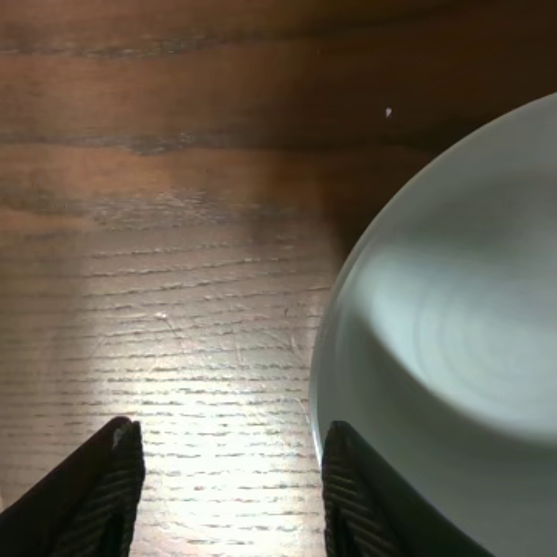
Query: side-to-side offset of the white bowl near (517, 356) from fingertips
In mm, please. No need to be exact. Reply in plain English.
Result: 82 millimetres to the right, roughly.
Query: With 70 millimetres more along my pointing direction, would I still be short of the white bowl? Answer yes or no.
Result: no
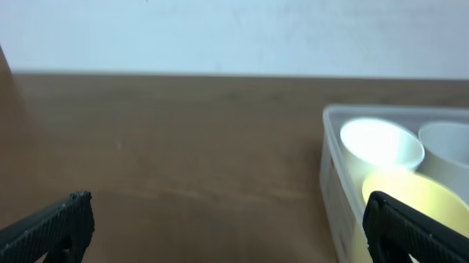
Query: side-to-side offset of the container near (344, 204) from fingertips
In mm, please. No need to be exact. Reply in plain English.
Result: 97 millimetres to the right, roughly.
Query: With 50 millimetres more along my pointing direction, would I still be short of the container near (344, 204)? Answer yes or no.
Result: yes
